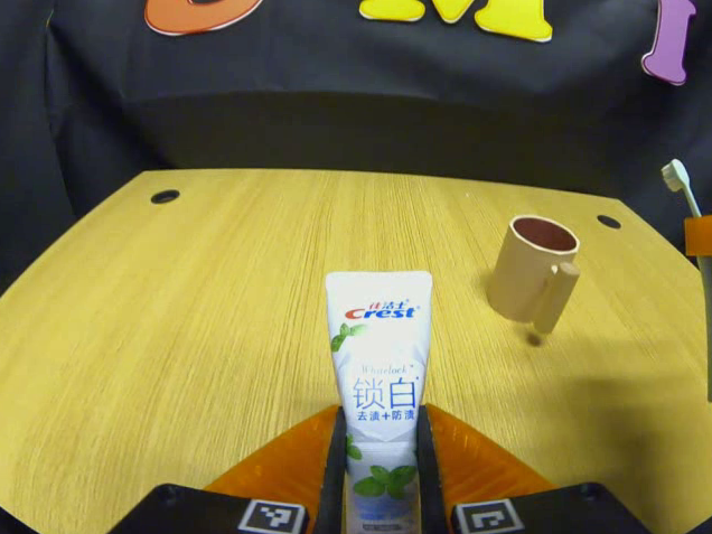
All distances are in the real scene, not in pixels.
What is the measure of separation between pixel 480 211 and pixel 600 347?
12.77 inches

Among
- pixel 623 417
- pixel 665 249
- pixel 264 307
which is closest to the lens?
pixel 623 417

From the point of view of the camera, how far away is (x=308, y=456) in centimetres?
10.3

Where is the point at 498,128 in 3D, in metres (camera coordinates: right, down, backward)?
(0.257, -0.293, -0.577)

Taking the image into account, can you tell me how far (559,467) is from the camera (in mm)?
195

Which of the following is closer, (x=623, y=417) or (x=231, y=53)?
(x=623, y=417)

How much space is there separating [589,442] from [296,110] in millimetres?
667

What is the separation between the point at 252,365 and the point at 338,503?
8.71 inches

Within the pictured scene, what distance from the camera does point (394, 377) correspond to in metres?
0.12

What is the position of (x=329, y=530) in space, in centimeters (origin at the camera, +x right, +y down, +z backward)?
(-0.9, 7.3, -6.5)

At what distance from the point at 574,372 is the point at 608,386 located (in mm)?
39

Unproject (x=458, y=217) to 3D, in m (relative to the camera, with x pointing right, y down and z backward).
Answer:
(0.155, -0.086, -0.525)

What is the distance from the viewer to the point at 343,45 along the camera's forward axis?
50.3 centimetres

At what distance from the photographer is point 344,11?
1.522ft

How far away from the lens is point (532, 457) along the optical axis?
206 millimetres

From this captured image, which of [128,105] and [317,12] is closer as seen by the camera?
[317,12]

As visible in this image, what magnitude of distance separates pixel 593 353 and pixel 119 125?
0.90m

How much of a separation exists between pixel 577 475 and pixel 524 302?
0.629 ft

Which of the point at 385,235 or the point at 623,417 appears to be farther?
the point at 385,235

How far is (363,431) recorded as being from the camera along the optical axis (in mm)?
123

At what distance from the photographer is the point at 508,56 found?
1.606 feet

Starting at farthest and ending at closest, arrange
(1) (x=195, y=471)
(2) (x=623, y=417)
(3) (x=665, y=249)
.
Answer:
(3) (x=665, y=249) > (2) (x=623, y=417) > (1) (x=195, y=471)

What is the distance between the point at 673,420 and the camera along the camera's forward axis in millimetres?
202
